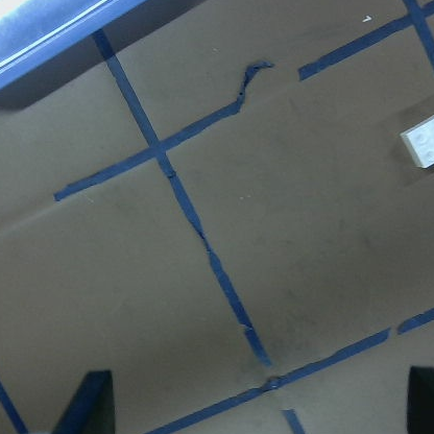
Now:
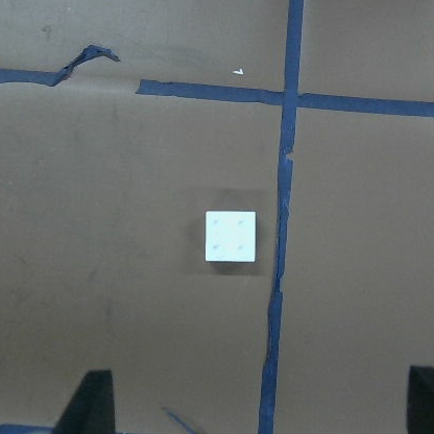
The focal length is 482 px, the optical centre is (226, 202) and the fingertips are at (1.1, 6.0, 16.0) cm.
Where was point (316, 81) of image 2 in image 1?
out of view
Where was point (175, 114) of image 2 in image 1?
[337, 78]
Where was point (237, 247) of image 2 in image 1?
out of view
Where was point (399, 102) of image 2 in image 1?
out of view
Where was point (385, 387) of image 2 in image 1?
out of view
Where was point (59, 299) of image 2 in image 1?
[329, 253]
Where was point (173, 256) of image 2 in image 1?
[392, 178]
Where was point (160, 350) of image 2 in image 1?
[416, 247]
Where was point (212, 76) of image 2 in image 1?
[348, 35]
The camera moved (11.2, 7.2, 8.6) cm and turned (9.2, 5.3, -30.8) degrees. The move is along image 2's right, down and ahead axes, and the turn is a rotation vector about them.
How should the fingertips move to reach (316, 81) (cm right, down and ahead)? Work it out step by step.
Match in image 1: out of view, so can't triangulate
Estimated depth ≈ 33.1 cm
Right of the camera = (x - centre x) × depth / focal length = (316 - 226) × 33.1 / 482 = 6.2 cm
Down from the camera = (y - centre y) × depth / focal length = (81 - 202) × 33.1 / 482 = -8.3 cm
From the fingertips = (right, down, depth) - fingertips = (6.2, -8.3, 33.1) - (1.1, 6.0, 16.0) = (5.1, -14.3, 17.1) cm
Between the fingers? no
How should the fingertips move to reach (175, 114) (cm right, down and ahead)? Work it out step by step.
Match in image 1: (337, 78)
Lens distortion: small
Corrected for the turn = (337, 78) rotated by (-9.2, -5.3, 30.8) degrees = (317, 215)
Shift in x = 317 - 175 = 142 px
Pixels from centre = 317 - 226 = 91 px
Depth = (focal length × move right - pixels from centre × move ahead) / shift = (482 × 11.2 - 91 × 8.6) / 142 = (5398.4 - 782.6) / 142 = 4615.8 / 142 = 32.5 cm
Right of the camera = (x - centre x) × depth / focal length = (175 - 226) × 32.5 / 482 = -3.4 cm
Down from the camera = (y - centre y) × depth / focal length = (114 - 202) × 32.5 / 482 = -5.9 cm
From the fingertips = (right, down, depth) - fingertips = (-3.4, -5.9, 32.5) - (1.1, 6.0, 16.0) = (-4.5, -11.9, 16.5) cm
Between the fingers? no
